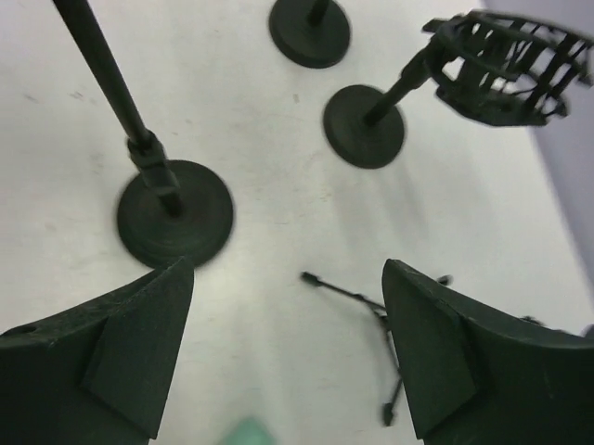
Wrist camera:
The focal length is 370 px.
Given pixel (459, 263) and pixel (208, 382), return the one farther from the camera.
pixel (459, 263)
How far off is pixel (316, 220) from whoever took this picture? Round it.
approximately 0.42 m
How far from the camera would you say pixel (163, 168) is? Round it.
approximately 0.24 m
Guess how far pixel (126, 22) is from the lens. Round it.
approximately 0.41 m
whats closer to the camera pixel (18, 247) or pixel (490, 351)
pixel (490, 351)
